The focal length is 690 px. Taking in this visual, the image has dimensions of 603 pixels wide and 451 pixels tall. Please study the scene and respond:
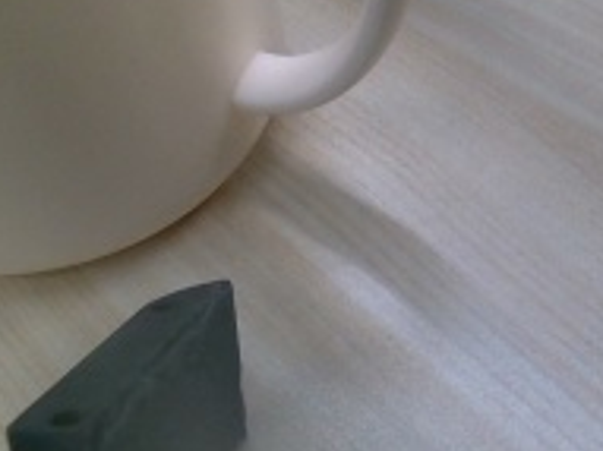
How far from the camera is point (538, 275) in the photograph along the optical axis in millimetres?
109

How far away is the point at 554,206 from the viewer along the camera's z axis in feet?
0.380

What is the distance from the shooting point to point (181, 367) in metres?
0.076

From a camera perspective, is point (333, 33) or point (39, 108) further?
point (333, 33)

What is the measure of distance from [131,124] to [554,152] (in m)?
0.072

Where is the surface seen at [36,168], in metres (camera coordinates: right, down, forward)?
(-0.035, -0.007, 0.104)

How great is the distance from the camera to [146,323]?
0.267ft

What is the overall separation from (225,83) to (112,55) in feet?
0.062

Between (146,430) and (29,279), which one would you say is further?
(29,279)

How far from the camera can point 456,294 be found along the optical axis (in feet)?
0.360

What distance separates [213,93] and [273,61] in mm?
11

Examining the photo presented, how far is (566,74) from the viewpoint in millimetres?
132

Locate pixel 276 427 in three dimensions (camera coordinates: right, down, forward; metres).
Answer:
(-0.004, 0.030, 0.104)

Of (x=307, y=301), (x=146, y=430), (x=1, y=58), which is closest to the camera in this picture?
(x=146, y=430)

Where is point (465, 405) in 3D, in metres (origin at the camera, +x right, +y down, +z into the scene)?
(0.025, 0.027, 0.099)

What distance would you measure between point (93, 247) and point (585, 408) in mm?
81

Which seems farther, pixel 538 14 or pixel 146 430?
pixel 538 14

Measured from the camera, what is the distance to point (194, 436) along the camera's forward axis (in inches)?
3.11

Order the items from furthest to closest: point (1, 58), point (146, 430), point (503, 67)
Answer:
point (503, 67)
point (1, 58)
point (146, 430)

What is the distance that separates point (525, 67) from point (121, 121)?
0.078m

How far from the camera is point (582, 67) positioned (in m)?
0.132

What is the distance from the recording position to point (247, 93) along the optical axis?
0.367 ft
